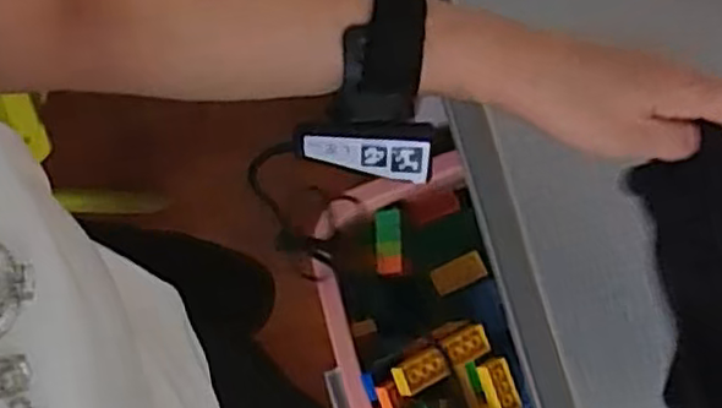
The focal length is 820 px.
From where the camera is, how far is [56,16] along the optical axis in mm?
328

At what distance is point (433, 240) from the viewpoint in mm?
1062

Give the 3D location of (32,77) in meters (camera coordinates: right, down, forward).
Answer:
(-0.142, -0.055, 0.348)

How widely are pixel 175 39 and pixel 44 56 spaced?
0.055 meters

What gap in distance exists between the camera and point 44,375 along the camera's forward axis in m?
0.221

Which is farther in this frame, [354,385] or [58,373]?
[354,385]

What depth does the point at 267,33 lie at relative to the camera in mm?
358

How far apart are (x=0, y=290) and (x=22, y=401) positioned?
0.030 metres

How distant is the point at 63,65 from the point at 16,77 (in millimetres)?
21

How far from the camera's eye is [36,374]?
218 millimetres

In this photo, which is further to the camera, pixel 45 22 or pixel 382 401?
pixel 382 401

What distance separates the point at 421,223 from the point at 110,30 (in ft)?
2.484

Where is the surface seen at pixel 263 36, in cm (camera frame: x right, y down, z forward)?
(-4.3, -7.3, 35.8)

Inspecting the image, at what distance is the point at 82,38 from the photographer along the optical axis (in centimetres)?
33.8

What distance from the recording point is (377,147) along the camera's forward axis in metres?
0.401

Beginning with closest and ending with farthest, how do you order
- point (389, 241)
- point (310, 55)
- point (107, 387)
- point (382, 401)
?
point (107, 387) → point (310, 55) → point (382, 401) → point (389, 241)

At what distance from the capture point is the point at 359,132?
0.401 metres

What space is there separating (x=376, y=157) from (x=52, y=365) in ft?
0.704

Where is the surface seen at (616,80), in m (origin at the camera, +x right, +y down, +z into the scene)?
(0.116, -0.056, 0.383)

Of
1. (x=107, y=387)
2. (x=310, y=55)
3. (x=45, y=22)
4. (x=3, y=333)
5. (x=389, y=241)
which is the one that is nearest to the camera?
(x=3, y=333)

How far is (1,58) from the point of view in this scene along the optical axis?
0.336 metres
